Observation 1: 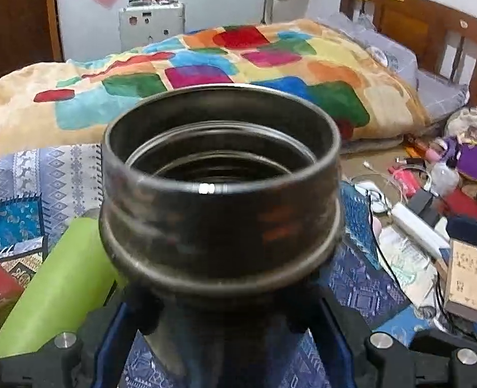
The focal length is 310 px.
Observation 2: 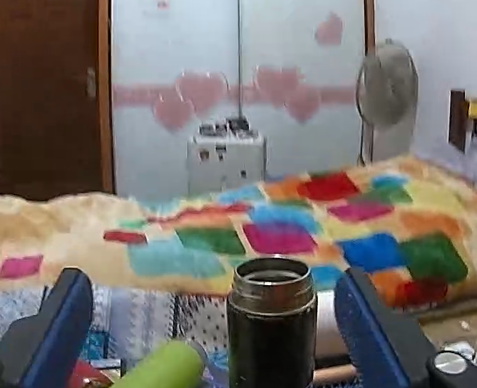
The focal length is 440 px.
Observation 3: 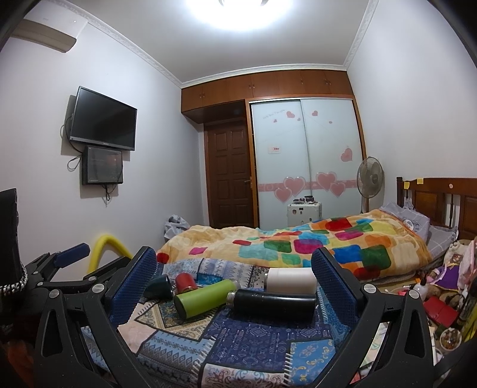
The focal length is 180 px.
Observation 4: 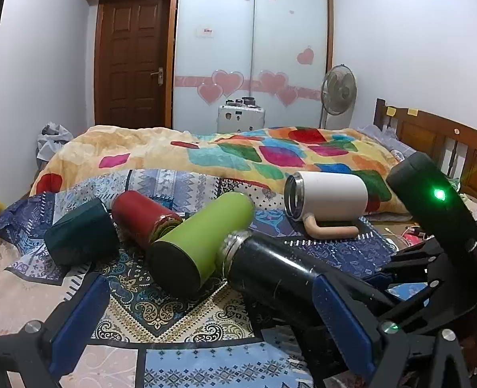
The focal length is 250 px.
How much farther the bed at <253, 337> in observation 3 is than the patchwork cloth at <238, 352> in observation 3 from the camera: four centimetres.
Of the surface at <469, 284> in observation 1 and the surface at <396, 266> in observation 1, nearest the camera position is the surface at <469, 284> in observation 1.
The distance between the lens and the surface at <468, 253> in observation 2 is ninety-seven centimetres.
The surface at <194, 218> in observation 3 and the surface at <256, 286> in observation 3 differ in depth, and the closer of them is the surface at <256, 286> in observation 3.
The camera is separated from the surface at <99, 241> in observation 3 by one hundred fourteen centimetres.
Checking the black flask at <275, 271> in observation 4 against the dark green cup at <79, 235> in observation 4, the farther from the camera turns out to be the dark green cup.
